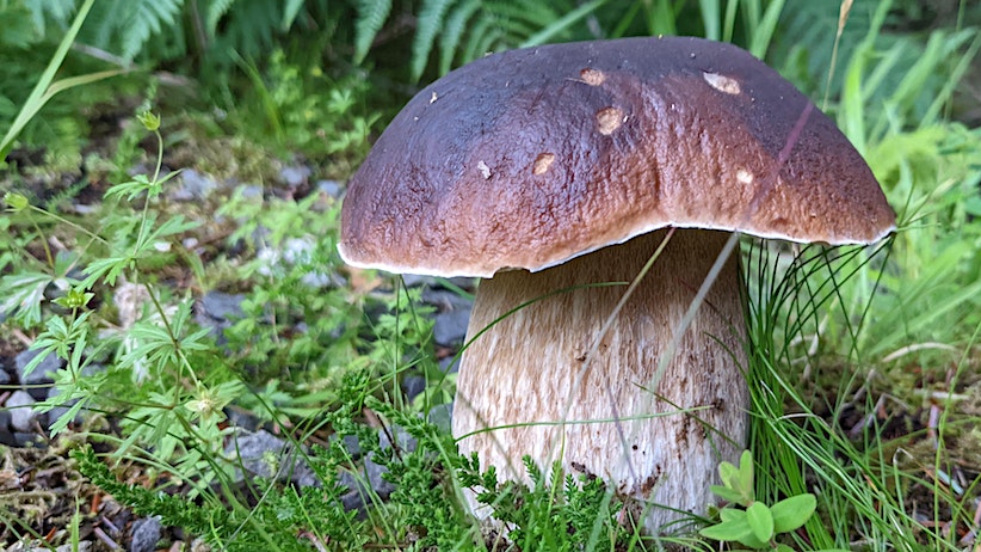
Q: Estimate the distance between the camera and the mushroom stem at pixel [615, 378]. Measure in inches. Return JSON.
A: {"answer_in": 9.8}
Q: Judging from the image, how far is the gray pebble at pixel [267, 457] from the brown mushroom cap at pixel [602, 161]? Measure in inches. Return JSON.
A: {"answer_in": 5.8}
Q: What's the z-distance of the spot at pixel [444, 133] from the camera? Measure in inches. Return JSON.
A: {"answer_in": 8.9}
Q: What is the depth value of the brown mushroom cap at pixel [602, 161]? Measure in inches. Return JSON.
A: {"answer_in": 8.3}
